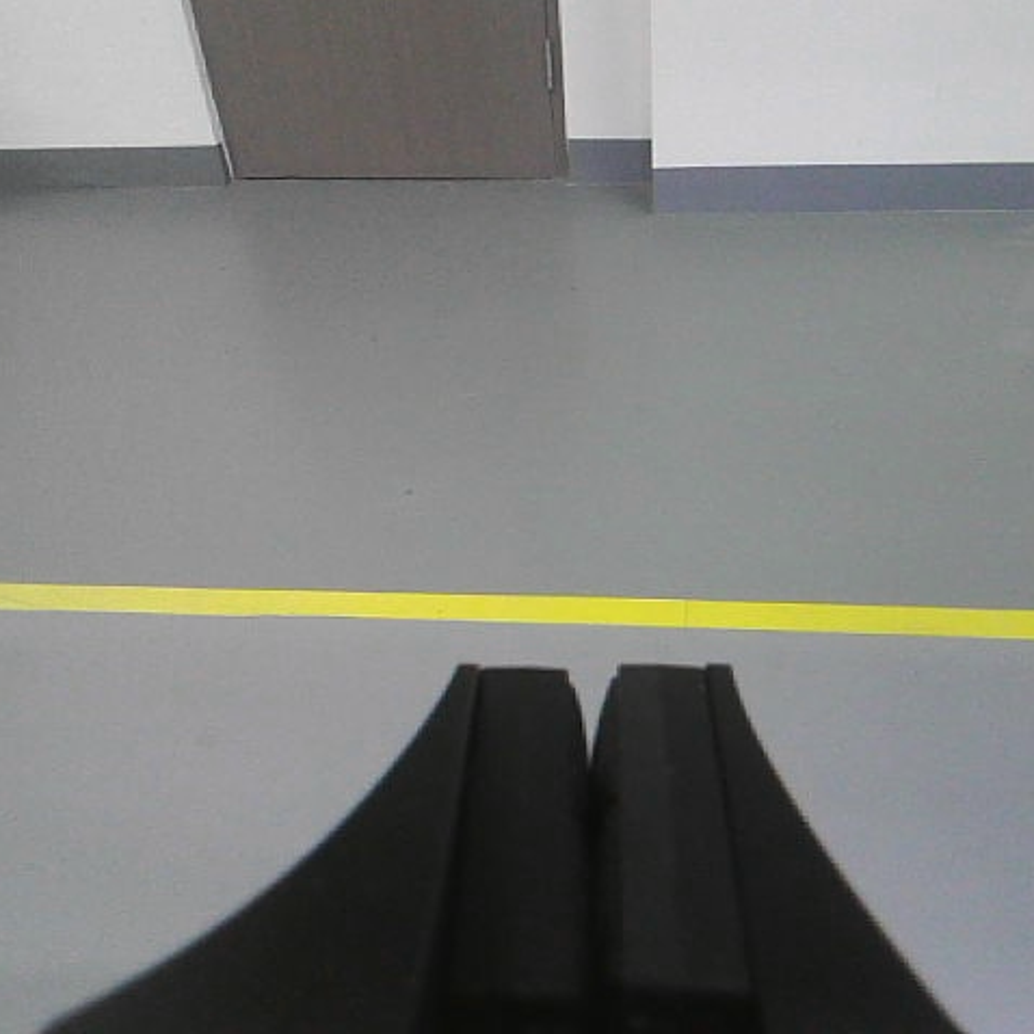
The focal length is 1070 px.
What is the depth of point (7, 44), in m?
2.73
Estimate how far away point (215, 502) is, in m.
1.66
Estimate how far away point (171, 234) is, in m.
2.61
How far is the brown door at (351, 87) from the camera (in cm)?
276.2
